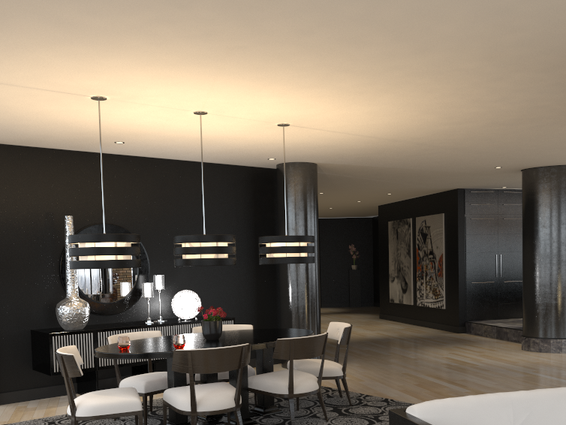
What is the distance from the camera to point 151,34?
395 cm

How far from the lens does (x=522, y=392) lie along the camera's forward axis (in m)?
2.97

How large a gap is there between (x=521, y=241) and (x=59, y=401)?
360 inches

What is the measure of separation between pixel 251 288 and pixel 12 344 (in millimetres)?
3141

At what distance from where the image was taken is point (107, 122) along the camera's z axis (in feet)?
20.6

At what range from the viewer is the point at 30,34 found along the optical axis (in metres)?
3.93

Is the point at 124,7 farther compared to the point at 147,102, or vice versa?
the point at 147,102

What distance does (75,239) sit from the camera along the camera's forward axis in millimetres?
5075

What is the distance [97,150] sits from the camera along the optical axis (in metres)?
7.74

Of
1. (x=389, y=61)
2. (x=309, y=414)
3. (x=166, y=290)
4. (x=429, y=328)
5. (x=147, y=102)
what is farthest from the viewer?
(x=429, y=328)

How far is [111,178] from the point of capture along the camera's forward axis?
7.93 meters

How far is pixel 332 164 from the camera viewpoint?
29.8 ft

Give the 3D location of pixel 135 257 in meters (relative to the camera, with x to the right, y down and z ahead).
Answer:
(-1.76, 0.54, 8.00)

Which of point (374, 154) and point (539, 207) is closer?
point (374, 154)

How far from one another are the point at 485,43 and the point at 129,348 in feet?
11.3

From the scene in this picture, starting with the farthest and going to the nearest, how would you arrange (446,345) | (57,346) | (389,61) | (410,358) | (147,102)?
(446,345), (410,358), (57,346), (147,102), (389,61)

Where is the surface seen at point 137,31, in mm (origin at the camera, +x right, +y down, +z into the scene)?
(-805, -993, 3909)

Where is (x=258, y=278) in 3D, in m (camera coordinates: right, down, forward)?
(-0.34, 0.91, 9.09)

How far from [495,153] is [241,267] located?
11.8ft

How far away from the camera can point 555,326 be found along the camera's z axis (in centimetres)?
941

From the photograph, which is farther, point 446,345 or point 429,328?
point 429,328

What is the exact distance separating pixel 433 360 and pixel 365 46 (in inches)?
234

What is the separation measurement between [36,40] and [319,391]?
346 cm
